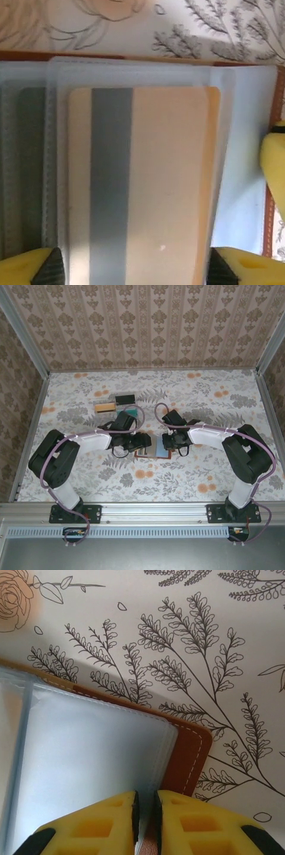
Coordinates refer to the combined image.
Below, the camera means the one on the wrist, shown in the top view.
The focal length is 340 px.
In this image, is the gold card near (x=143, y=208) less than 0.03 meters from the tips of the fingers?
a. No b. Yes
Answer: b
